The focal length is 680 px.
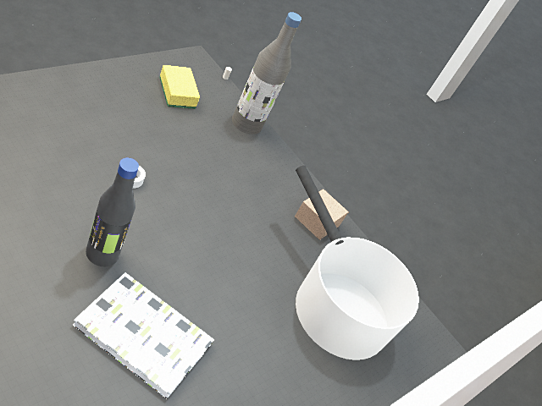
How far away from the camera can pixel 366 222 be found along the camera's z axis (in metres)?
2.523

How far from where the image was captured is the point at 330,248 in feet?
4.225

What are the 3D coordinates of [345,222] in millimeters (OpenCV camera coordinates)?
(164, 44, 1497)

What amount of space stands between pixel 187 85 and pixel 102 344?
696 millimetres

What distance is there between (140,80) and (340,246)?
0.629 metres

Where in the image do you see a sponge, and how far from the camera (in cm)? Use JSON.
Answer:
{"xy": [179, 87], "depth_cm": 154.3}

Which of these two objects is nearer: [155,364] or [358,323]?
[155,364]

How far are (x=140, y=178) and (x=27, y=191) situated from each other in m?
0.215

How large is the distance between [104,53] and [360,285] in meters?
1.680

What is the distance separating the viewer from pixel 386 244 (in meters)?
2.486

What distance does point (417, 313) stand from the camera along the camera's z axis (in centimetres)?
139.3

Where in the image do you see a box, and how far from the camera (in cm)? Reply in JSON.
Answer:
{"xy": [312, 218], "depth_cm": 142.1}

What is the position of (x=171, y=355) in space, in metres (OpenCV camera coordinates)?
(-0.162, 0.250, 1.105)

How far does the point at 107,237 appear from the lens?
1133mm

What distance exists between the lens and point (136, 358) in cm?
107.9

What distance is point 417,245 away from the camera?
8.333 feet

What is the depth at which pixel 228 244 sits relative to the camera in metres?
1.333

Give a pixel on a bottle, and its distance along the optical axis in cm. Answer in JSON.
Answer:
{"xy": [266, 79], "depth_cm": 147.3}

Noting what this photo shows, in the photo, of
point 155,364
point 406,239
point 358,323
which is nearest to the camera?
point 155,364

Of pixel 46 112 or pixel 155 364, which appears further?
pixel 46 112
